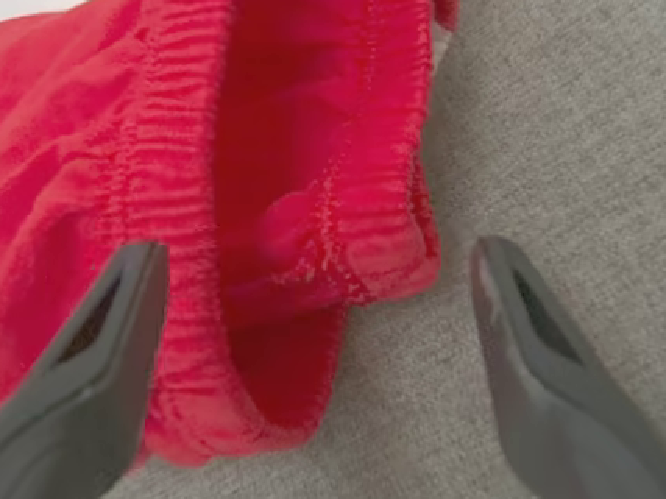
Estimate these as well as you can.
**Question:** closest to cam between the spot at (95,446) and the spot at (588,159)?
**Answer:** The spot at (95,446)

**Question:** At what distance from the camera does the spot at (418,389) appear? No need to be exact.
**Answer:** 14 cm

**Question:** Please give distance of the spot at (418,389) from the spot at (601,183). No need to be exact.
**Answer:** 5 cm

**Question:** camera to the spot at (113,390) distance pls
No need to be exact.
**Answer:** 8 cm

**Question:** Distance of the spot at (457,77) from the lens? No need to be exact.
**Answer:** 16 cm

**Question:** Please report the distance between the lens and the spot at (524,83). No need to be exact.
**Answer:** 15 cm

**Question:** Tell me the distance from the viewpoint to the spot at (601,183). No need to be exact.
**Answer:** 14 cm

